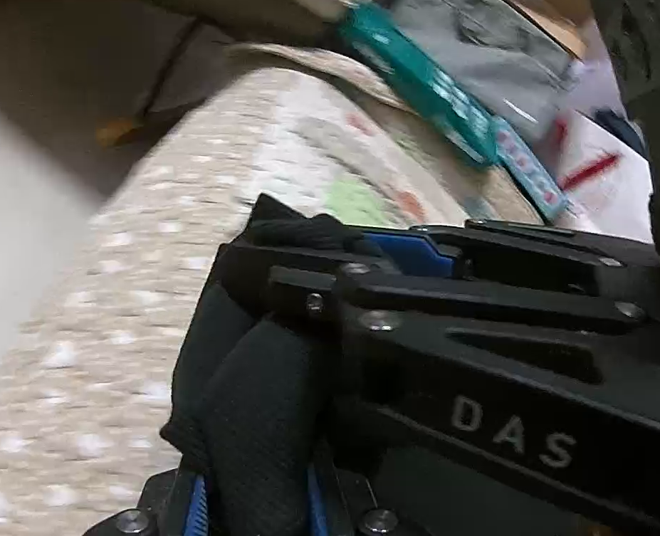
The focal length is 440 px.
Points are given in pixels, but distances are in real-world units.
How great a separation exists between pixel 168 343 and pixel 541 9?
3.744ft

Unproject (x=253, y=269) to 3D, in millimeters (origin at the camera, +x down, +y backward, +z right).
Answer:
(0, -129, -23)

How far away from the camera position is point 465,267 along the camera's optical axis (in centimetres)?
13.3

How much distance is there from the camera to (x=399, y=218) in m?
0.465

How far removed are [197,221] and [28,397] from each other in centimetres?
16.0

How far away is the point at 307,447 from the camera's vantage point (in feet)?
0.306

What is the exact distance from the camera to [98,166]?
652mm

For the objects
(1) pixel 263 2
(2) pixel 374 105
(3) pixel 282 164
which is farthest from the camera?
(2) pixel 374 105

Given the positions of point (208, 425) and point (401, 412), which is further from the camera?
point (208, 425)

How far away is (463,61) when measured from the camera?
31.06 inches

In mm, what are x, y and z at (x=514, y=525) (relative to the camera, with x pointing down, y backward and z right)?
(93, -135, 75)

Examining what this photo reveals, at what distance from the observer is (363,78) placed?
0.587 m

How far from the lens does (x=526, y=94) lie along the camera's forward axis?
0.791 meters

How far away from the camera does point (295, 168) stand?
1.236ft

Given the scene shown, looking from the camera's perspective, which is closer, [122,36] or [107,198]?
[107,198]

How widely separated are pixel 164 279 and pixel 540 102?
0.848 m

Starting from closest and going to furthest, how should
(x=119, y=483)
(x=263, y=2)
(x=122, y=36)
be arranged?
1. (x=119, y=483)
2. (x=263, y=2)
3. (x=122, y=36)

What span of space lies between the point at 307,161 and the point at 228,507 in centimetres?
35.0

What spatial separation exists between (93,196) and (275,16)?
15.35 inches

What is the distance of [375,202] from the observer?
0.449 m

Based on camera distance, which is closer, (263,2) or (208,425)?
(208,425)

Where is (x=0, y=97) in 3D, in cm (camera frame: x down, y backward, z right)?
(-32.4, -56.3, -55.0)

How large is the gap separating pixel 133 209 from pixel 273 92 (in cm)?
24.4
